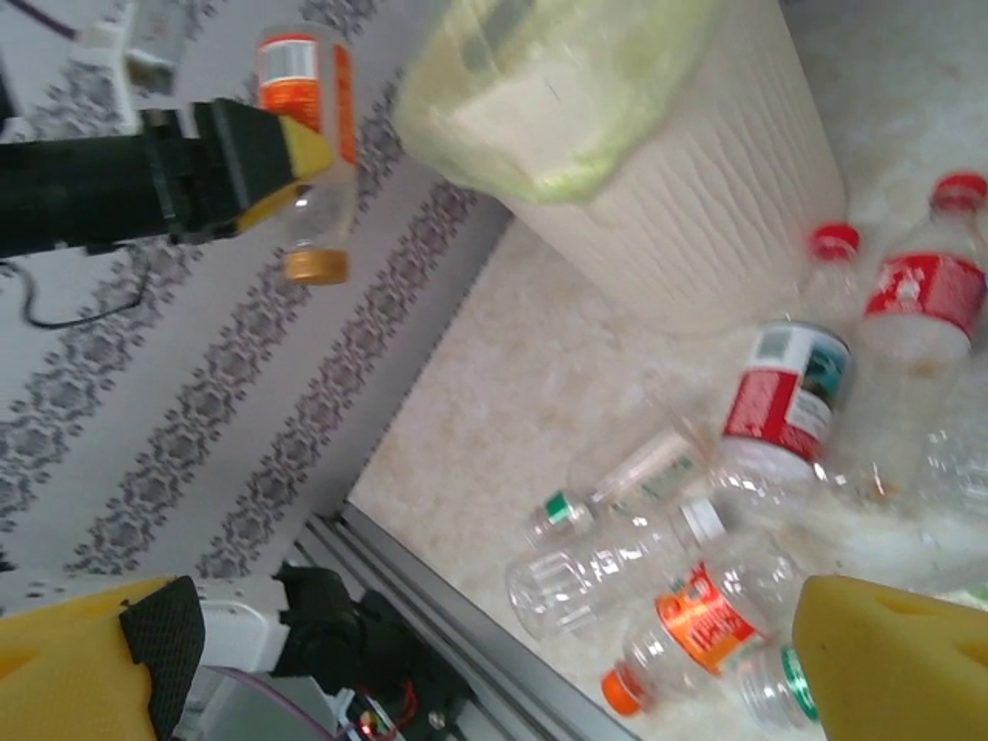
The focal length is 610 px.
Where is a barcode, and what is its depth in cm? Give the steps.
Location: (286, 60)
Endpoints: (262, 63), (315, 58)
Size in the image = √((315 - 262)² + (63 - 58)²) = 53 px
Physical size ≈ 3.2 cm
Distance = focal length × physical size / size in the image = 610 × 3.2 / 53 = 36.8 cm
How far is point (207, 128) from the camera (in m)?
0.32
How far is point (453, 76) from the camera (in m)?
0.52
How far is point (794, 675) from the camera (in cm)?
32.2
